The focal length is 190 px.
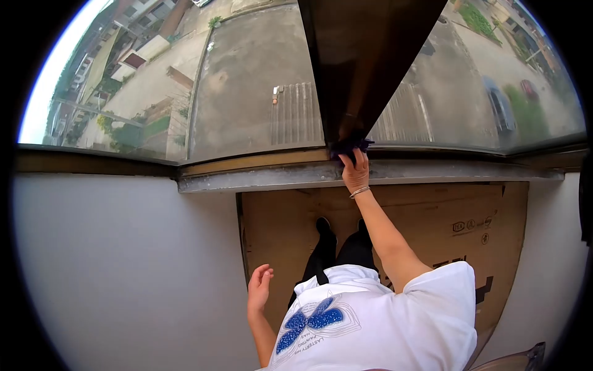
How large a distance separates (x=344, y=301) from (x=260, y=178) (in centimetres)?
54.7

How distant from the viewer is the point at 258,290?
433 mm

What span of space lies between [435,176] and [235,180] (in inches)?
32.19

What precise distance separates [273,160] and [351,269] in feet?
1.53

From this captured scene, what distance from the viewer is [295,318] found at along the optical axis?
0.34m

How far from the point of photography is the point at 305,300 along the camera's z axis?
0.42m

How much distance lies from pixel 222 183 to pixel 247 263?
92.1cm

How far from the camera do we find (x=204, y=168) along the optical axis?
0.74 m

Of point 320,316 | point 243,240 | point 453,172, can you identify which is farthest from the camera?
point 243,240

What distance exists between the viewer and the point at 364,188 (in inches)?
20.14

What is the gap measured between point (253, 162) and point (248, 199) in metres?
0.78

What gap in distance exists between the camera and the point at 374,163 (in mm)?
664

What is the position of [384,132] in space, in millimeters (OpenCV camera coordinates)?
(1974, -1603, 4235)

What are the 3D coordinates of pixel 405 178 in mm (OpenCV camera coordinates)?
(392, -71, 667)

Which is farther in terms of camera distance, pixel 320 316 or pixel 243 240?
pixel 243 240

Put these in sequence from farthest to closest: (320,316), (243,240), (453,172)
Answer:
(243,240), (453,172), (320,316)

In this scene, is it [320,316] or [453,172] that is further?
[453,172]

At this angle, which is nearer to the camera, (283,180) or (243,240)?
(283,180)

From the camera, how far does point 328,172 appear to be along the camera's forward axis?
0.69 meters

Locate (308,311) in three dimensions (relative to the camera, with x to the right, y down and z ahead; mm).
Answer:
(9, 243, 355)

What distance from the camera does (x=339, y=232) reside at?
137.8 centimetres

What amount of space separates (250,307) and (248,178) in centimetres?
47.9

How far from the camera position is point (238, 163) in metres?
0.72
